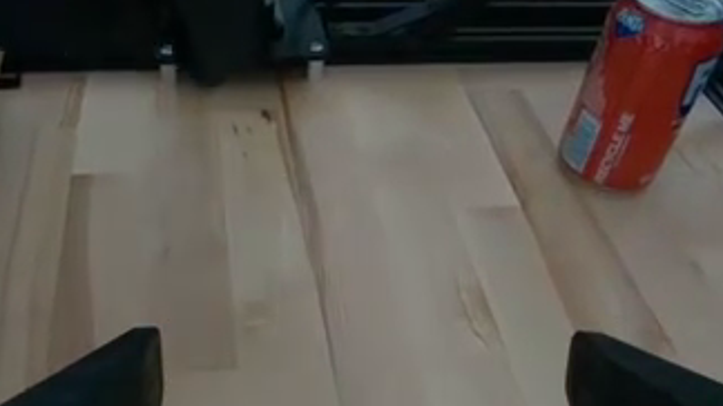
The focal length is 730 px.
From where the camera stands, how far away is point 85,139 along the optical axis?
18.37 inches

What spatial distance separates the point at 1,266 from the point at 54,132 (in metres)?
0.119

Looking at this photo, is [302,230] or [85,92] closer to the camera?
[302,230]

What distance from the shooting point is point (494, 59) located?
588 millimetres

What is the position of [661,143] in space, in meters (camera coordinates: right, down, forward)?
(0.183, -0.035, 0.454)

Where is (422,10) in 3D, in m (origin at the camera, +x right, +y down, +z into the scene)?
(0.045, -0.145, 0.558)

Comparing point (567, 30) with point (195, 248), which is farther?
point (567, 30)

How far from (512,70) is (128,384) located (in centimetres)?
53.4

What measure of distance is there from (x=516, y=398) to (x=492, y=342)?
3.4 centimetres

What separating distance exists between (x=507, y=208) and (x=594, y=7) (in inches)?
10.34

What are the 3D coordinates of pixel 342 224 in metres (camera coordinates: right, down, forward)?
(-0.012, 0.013, 0.433)

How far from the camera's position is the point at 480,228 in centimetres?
44.3

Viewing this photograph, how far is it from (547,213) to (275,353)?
202 mm

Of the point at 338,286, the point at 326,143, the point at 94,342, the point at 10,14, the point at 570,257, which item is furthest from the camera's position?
the point at 326,143

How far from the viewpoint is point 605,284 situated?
420mm

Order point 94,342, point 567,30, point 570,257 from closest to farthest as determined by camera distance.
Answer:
point 94,342, point 570,257, point 567,30

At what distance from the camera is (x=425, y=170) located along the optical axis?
480 millimetres

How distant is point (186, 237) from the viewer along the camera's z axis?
0.411 metres

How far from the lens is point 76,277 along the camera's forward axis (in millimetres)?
379

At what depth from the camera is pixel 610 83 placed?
0.439 m

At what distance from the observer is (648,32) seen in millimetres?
411

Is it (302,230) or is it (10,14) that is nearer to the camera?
(10,14)

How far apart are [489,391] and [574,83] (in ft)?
1.005
